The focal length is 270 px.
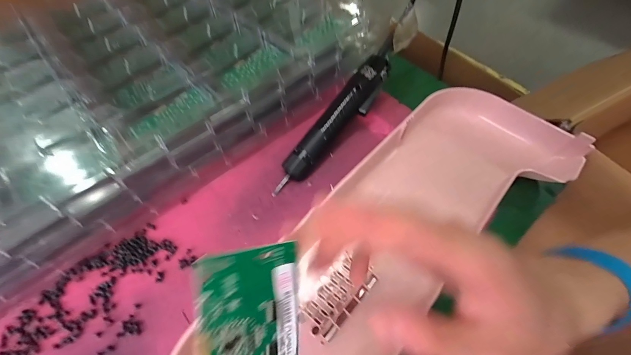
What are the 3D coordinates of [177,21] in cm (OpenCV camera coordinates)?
(-21.4, -24.2, 41.7)

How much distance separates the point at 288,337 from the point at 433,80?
1.538ft

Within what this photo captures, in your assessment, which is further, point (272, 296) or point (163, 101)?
point (163, 101)

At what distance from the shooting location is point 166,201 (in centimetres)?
31.7

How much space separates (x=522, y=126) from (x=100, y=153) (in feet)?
1.670

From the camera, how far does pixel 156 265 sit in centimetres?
28.4

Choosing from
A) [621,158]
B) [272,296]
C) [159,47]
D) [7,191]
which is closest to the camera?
[272,296]

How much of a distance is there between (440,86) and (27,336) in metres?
0.610

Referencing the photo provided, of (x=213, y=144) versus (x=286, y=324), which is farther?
(x=213, y=144)

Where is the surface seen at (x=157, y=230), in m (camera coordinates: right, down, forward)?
(-0.179, 0.060, 0.305)

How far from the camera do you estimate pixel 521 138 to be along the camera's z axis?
35.9 cm

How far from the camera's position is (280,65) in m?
0.356

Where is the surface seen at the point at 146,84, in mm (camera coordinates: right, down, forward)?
(-216, -118, 345)

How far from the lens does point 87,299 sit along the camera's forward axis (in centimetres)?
26.7

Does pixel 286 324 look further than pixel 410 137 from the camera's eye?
No

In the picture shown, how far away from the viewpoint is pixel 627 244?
10.96 inches

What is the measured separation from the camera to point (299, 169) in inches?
12.84

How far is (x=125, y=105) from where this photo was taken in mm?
327

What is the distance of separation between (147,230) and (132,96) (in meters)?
0.168

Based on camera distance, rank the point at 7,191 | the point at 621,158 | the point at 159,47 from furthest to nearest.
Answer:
the point at 621,158 → the point at 159,47 → the point at 7,191

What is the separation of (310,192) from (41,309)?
0.953 feet

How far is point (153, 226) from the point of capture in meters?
0.309

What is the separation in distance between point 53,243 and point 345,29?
43.1 centimetres
